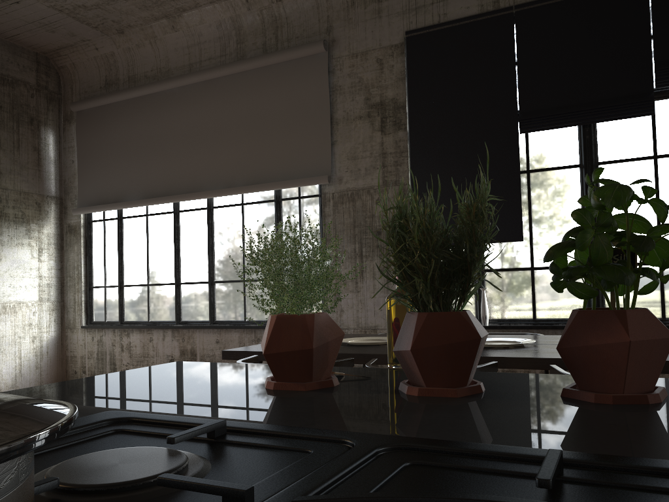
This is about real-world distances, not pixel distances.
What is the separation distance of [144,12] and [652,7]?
614cm

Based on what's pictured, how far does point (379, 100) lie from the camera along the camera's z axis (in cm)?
686

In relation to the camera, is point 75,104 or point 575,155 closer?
point 575,155

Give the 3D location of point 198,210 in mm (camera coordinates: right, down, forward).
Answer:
(-1923, -831, 8174)

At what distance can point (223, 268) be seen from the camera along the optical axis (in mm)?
7956

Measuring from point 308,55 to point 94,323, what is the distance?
17.1 feet

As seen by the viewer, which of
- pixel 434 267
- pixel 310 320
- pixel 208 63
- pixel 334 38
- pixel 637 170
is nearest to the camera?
pixel 434 267

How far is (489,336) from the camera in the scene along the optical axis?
4875 mm

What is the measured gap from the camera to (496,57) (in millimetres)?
6274

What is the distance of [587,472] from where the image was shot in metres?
0.46

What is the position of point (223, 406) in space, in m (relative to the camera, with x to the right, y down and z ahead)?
(-0.15, 0.19, 0.79)

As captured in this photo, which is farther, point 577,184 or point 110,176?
point 110,176

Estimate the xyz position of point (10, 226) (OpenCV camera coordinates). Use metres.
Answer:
(-4.73, -0.63, 8.45)

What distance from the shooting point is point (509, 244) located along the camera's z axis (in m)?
6.25

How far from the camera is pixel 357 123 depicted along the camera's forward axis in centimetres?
698

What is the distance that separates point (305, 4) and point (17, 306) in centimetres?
589

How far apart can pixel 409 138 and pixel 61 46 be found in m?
5.75

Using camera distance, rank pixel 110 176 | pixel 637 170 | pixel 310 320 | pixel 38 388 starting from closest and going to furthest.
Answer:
pixel 310 320 → pixel 38 388 → pixel 637 170 → pixel 110 176

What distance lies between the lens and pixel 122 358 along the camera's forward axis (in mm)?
8626

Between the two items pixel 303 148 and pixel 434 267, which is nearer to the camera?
pixel 434 267

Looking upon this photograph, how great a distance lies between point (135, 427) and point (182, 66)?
8384 millimetres

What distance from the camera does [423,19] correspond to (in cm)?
663

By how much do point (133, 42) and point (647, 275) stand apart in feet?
29.6
